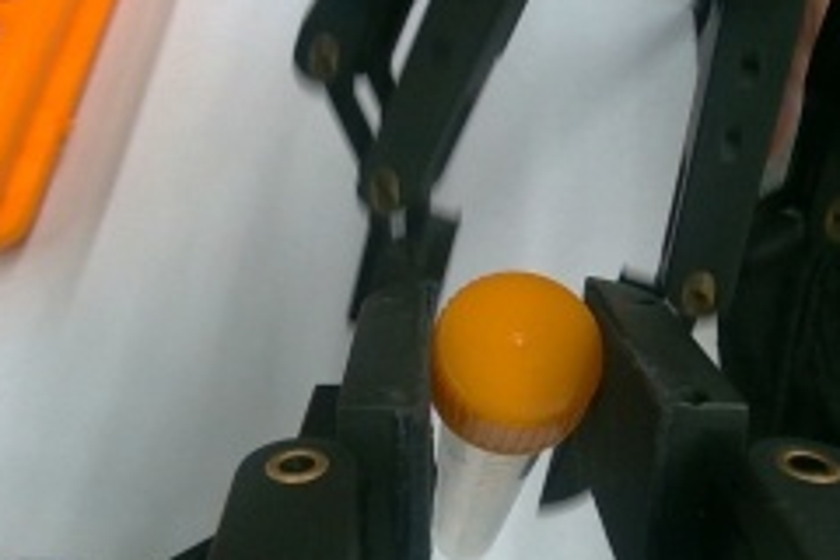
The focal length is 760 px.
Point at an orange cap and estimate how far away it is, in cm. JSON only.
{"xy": [516, 337], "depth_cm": 8.2}
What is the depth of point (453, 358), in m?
0.08
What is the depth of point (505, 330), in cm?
8.2
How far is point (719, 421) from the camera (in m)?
0.07
